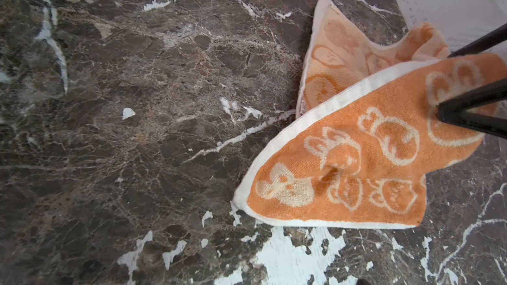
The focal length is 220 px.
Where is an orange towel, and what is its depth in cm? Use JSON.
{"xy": [340, 171], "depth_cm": 19.3}
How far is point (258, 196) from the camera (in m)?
0.19
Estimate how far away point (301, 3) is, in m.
0.29
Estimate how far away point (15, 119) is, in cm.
14.8
